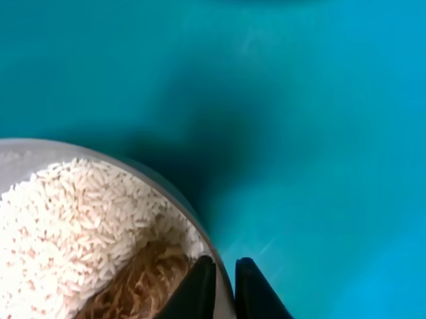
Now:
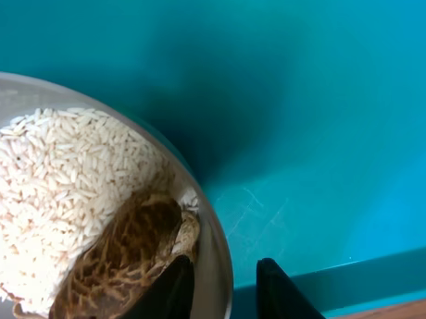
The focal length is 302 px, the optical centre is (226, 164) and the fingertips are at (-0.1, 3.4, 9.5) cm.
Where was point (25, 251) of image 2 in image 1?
[40, 287]
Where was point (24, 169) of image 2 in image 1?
[53, 210]
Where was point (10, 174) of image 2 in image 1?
[39, 213]
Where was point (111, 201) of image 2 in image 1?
[128, 248]
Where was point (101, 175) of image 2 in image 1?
[122, 224]
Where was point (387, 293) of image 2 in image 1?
out of view
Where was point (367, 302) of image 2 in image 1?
out of view
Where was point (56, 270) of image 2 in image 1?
[65, 309]
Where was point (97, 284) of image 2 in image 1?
out of view
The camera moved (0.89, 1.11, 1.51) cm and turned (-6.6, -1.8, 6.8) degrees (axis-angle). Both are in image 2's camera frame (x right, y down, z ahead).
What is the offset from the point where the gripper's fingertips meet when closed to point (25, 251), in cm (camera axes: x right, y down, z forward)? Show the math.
Match in image 1: (40, 287)
Lens distortion: small
Without the rotation = (40, 287) rotated by (6.6, 1.8, -6.8) degrees = (73, 265)
Shift in x = 73 - 25 = 48 px
Pixels from centre = 73 - 226 = -153 px
Depth = (focal length * move right - pixels from centre * move ahead) / shift = (302 * 0.89 - (-153) * 1.51) / 48 = (268.78 - (-231.03)) / 48 = 499.81 / 48 = 10.4 cm
Right of the camera = (x - centre x) * depth / focal length = (25 - 226) * 10.4 / 302 = -6.9 cm
Down from the camera = (y - centre y) * depth / focal length = (251 - 164) * 10.4 / 302 = 3.0 cm
From the fingertips = (right, down, depth) - fingertips = (-6.9, 3.0, 10.4) - (-0.1, 3.4, 9.5) = (-6.8, -0.4, 0.9) cm
Between the fingers? no
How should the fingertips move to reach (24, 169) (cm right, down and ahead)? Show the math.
Match in image 1: (53, 210)
Lens distortion: small
Without the rotation = (53, 210) rotated by (6.6, 1.8, -6.8) degrees = (72, 193)
Shift in x = 72 - 24 = 48 px
Pixels from centre = 72 - 226 = -154 px
Depth = (focal length * move right - pixels from centre * move ahead) / shift = (302 * 0.89 - (-154) * 1.51) / 48 = (268.78 - (-232.54)) / 48 = 501.32 / 48 = 10.4 cm
Right of the camera = (x - centre x) * depth / focal length = (24 - 226) * 10.4 / 302 = -7.0 cm
Down from the camera = (y - centre y) * depth / focal length = (169 - 164) * 10.4 / 302 = 0.2 cm
From the fingertips = (right, down, depth) - fingertips = (-7.0, 0.2, 10.4) - (-0.1, 3.4, 9.5) = (-6.9, -3.2, 0.9) cm
Between the fingers? no
